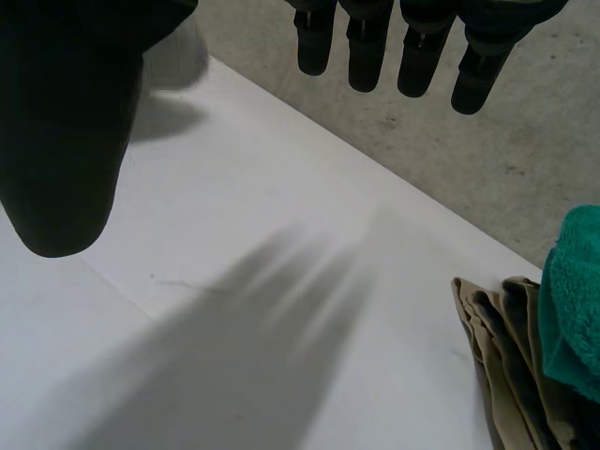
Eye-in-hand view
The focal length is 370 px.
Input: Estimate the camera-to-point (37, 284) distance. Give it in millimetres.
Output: 173
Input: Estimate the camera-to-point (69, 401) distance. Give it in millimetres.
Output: 142
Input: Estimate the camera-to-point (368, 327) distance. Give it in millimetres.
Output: 265
